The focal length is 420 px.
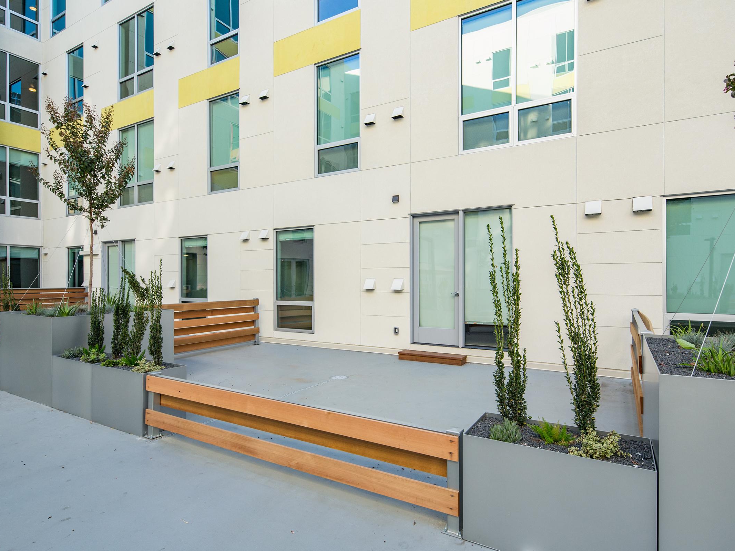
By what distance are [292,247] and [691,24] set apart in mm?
6422

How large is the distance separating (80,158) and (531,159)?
22.0ft

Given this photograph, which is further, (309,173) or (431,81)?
(309,173)

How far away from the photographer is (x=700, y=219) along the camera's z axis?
4.59m

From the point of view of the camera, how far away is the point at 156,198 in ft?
32.3

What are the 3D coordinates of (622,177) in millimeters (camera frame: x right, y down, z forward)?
(3088, -1185, 4934)

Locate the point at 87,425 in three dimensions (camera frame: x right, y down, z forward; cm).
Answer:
(-255, 137, 392)

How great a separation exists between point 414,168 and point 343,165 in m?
1.40

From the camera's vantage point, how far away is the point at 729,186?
4.37 metres

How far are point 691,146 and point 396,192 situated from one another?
12.4ft

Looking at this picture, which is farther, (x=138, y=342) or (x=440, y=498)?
(x=138, y=342)

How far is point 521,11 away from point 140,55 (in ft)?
29.9

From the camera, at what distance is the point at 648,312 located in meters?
4.79

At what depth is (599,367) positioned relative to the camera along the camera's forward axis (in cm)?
504

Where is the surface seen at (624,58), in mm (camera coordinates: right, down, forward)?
(3111, -2635, 4945)

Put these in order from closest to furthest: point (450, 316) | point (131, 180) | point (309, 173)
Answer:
point (450, 316) < point (309, 173) < point (131, 180)

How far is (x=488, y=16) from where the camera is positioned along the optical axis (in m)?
5.93

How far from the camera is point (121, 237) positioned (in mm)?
10660

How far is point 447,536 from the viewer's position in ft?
7.00

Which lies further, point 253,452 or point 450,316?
point 450,316

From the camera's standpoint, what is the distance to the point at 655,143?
4.76 meters

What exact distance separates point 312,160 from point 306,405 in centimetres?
570

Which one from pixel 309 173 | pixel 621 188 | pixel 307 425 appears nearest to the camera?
pixel 307 425
